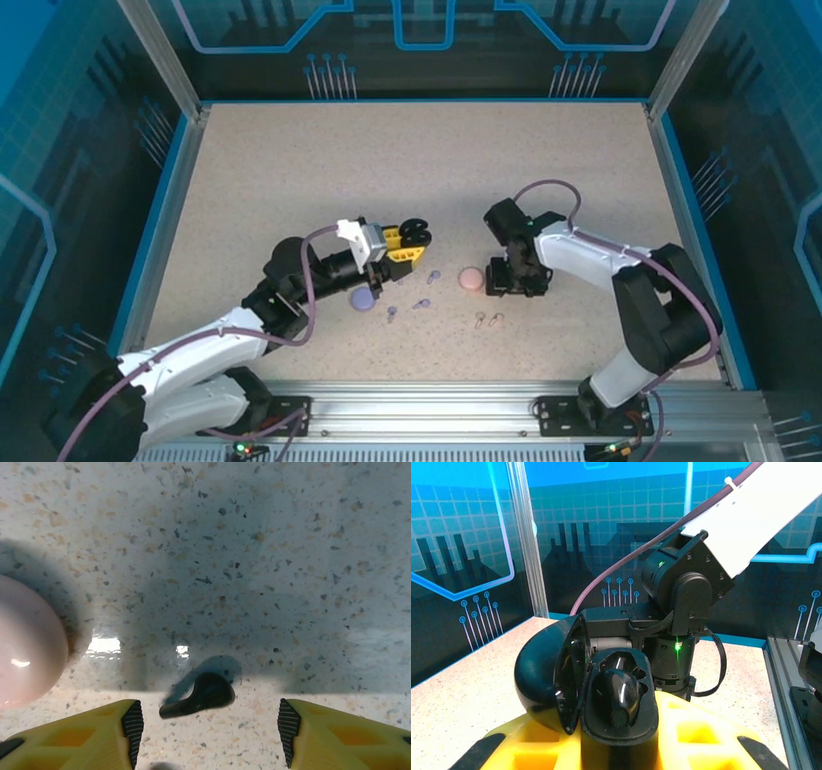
The pink case near [25, 641] is at a depth of 7.7 cm.
The distance between the lens and the black earbud near [200, 694] is 9.6 cm.
In the real scene, point [322, 484] and the pink case near [25, 641] are separated by 10.2 cm, point to point.
